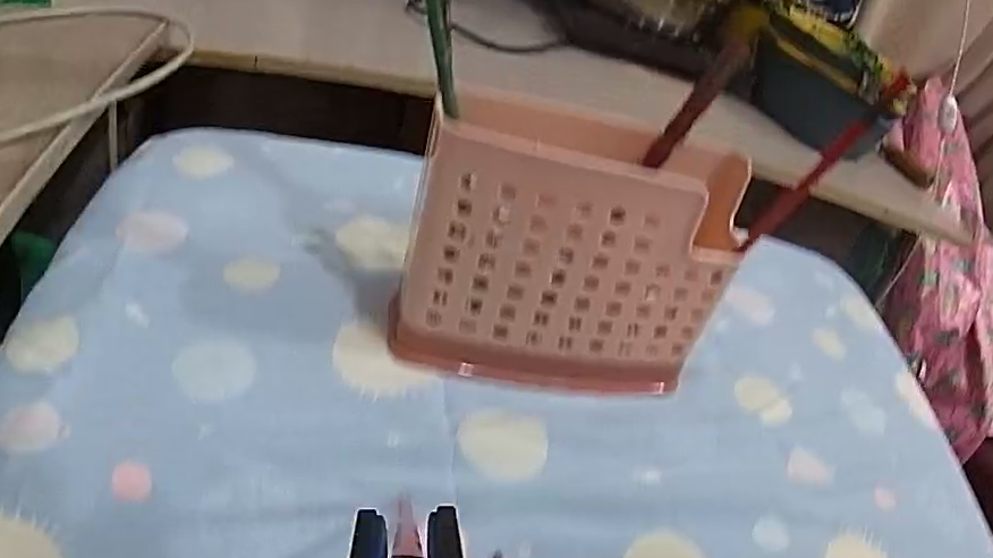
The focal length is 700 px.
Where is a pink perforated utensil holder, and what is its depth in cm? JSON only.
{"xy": [558, 263], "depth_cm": 34.8}
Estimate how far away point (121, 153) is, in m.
0.719
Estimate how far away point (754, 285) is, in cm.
53.7
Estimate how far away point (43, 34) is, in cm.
51.1
